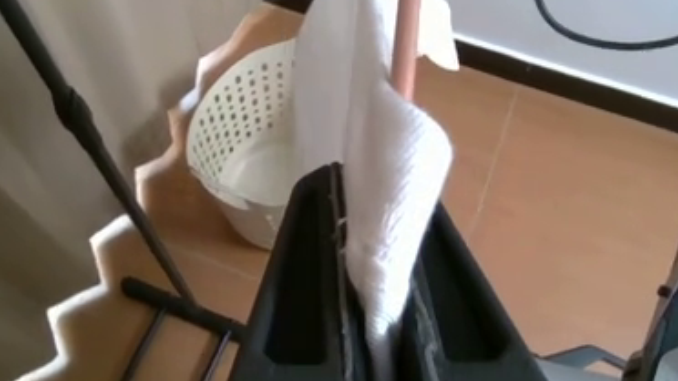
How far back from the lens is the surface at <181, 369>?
1.288 meters
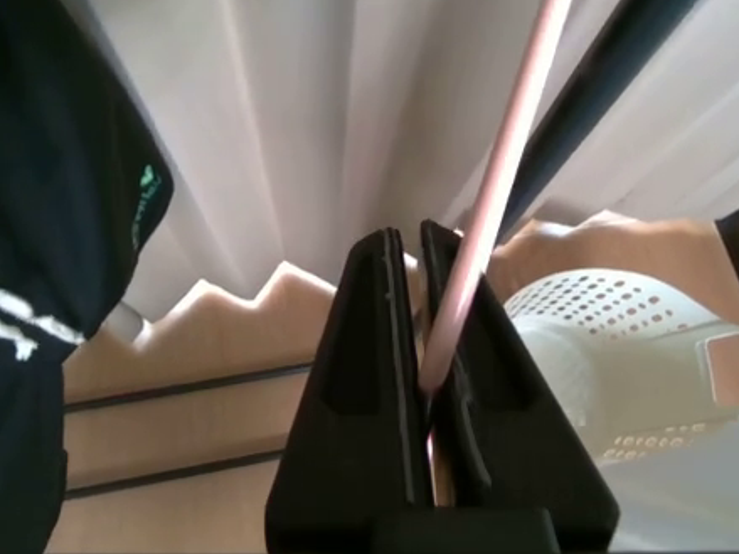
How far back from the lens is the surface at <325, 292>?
1.240 meters
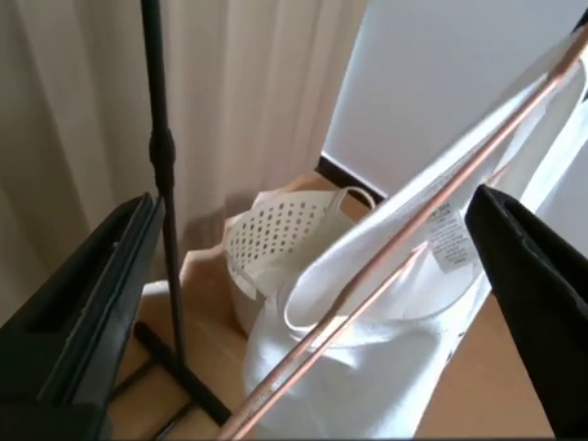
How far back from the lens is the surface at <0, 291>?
0.808 meters
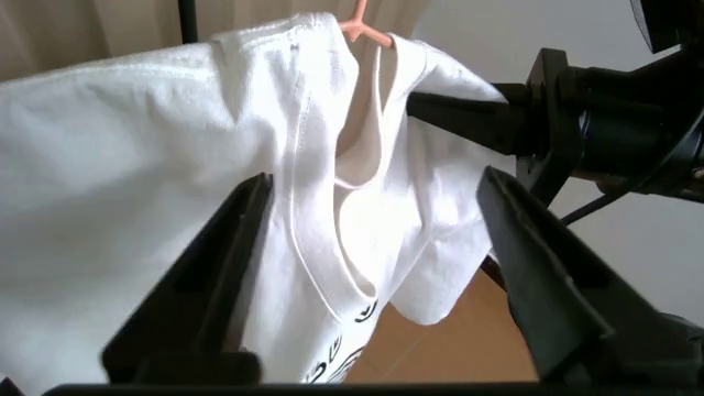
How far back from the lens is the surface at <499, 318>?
1.403 meters
